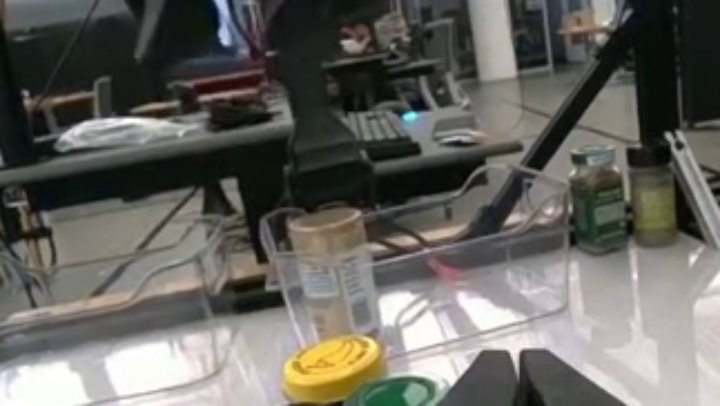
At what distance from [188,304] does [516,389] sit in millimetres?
735

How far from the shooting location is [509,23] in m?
4.293

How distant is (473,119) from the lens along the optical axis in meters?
1.343

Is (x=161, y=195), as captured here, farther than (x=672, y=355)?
Yes

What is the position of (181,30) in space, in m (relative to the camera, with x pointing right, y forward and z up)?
(-0.094, 0.412, 0.092)

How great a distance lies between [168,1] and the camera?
0.406m

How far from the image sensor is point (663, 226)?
2.403 ft

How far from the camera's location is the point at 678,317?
0.561 metres

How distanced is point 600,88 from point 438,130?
1.878 feet

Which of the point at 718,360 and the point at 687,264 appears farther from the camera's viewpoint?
the point at 687,264

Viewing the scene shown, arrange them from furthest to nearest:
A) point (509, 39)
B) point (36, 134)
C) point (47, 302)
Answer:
point (509, 39)
point (36, 134)
point (47, 302)

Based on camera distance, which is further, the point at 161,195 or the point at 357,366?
the point at 161,195

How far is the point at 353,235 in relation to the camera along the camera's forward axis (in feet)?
1.909

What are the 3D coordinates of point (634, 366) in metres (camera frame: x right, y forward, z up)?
(0.199, 0.498, -0.119)

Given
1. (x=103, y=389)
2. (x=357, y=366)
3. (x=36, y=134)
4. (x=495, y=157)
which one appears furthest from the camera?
(x=36, y=134)

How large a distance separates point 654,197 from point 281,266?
397mm

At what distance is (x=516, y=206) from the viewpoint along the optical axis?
2.466 ft

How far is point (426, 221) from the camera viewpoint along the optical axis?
0.827m

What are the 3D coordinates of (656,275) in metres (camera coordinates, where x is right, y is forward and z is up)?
(0.282, 0.655, -0.068)

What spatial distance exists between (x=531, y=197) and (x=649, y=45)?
21.4 centimetres

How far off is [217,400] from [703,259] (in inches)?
18.42

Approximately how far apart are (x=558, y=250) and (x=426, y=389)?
421 mm

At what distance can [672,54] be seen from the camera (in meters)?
0.751
